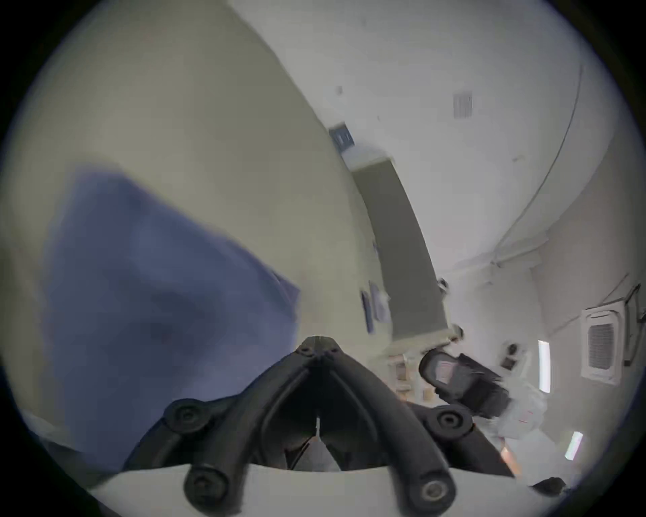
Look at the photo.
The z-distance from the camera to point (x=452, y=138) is 40.2 in.
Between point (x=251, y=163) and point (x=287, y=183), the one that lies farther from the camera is point (x=287, y=183).
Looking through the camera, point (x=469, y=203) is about 65.0 in away.
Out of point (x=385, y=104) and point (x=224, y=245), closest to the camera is point (x=224, y=245).
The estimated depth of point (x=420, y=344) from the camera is 31.7 in.
